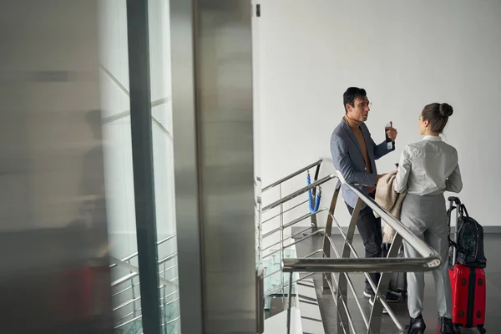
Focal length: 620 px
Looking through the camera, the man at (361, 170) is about 4.70 m away.
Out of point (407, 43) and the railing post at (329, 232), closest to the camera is the railing post at (329, 232).
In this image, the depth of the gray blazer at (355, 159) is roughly 4.67 m.
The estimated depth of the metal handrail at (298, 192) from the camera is 4.73 m.
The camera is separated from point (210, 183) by 2.28 m.
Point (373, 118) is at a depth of 7.05 m.
